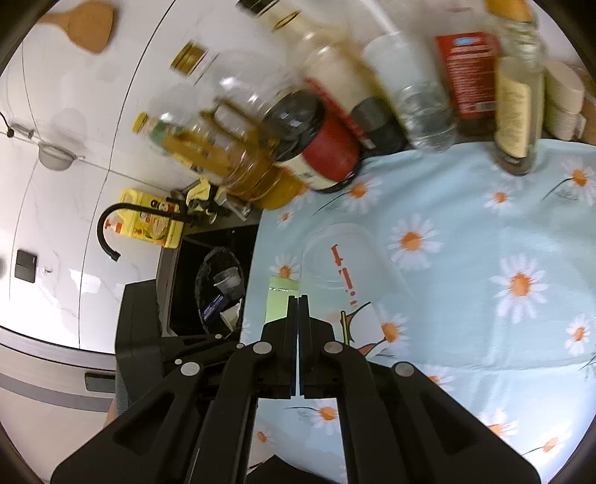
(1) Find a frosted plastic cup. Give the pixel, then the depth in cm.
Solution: [346, 261], 27.1 centimetres
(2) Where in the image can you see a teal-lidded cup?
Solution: I can't see the teal-lidded cup here.
